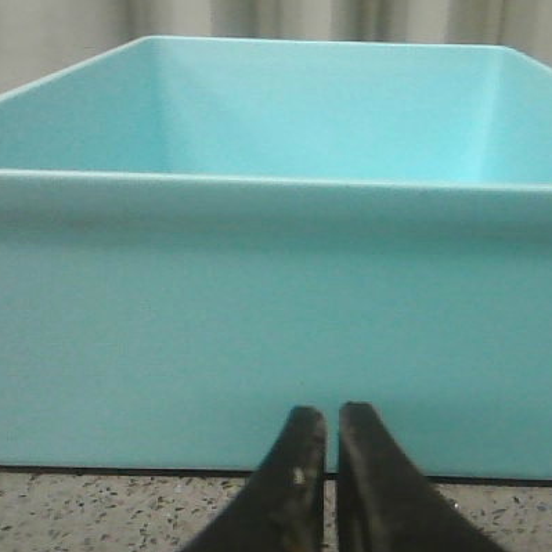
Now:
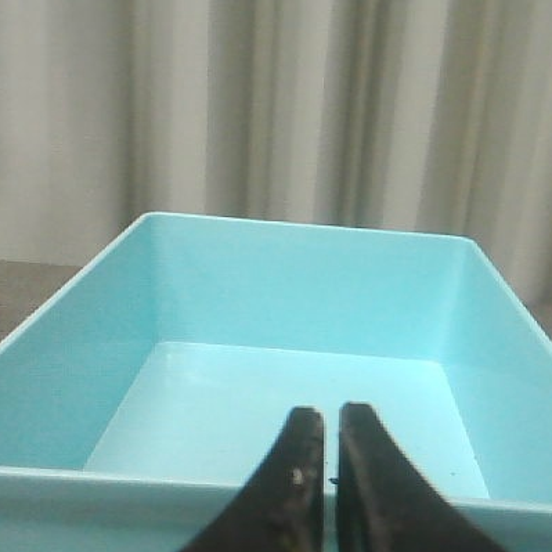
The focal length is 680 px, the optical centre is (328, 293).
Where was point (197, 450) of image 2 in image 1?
hidden
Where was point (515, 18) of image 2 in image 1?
out of view
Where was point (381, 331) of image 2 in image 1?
[409, 160]
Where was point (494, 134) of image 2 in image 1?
out of view
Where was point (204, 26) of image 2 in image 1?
out of view
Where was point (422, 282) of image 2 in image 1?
[453, 101]
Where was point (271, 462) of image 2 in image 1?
on the gripper
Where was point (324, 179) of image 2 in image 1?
[340, 17]
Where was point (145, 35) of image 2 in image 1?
out of view
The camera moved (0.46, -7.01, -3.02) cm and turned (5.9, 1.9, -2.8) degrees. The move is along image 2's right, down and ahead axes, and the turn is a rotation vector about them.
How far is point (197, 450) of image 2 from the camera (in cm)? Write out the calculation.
Same point in image 1: hidden, so can't triangulate
Estimated depth ≈ 39.3 cm
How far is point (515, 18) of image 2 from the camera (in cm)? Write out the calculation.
Same point in image 1: out of view, so can't triangulate
Estimated depth ≈ 64.2 cm
